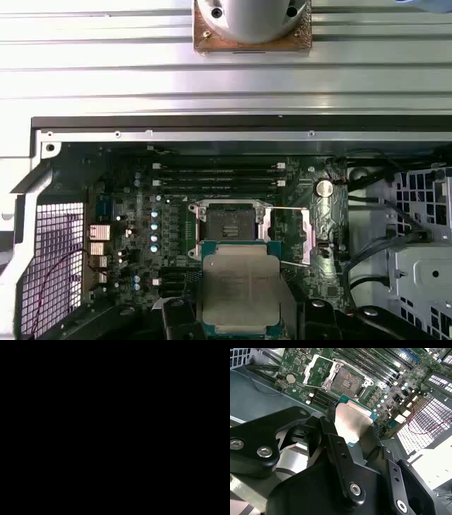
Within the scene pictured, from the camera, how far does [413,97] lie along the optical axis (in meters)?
0.367

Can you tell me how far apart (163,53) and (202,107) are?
9.3 cm

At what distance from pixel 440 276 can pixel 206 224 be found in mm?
238

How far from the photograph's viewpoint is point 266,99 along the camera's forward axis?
0.373 metres

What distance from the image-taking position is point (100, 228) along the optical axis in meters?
0.314

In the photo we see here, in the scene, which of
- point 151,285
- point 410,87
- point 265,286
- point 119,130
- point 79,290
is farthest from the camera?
point 410,87

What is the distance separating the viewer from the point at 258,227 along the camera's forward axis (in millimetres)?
337

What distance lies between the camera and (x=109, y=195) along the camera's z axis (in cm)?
34.6

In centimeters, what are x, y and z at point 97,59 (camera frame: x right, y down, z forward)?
(-17.4, -15.5, 38.2)

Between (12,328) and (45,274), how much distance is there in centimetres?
4.8

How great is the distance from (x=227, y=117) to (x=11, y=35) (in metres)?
0.384

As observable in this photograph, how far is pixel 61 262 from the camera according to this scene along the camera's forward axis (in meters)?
0.267

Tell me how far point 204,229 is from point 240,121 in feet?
0.588

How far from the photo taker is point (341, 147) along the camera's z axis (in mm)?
297

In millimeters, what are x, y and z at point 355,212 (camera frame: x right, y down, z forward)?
(165, 50, 353)

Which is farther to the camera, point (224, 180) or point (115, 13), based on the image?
point (115, 13)

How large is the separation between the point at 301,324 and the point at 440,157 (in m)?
0.282

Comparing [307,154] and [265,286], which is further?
[307,154]

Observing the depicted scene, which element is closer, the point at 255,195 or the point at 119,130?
the point at 119,130

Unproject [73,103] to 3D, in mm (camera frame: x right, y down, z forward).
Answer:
(-206, -95, 378)

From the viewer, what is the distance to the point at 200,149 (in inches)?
13.00

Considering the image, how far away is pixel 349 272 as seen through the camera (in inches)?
12.88

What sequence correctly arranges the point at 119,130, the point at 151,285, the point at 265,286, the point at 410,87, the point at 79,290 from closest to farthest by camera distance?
the point at 265,286, the point at 119,130, the point at 79,290, the point at 151,285, the point at 410,87
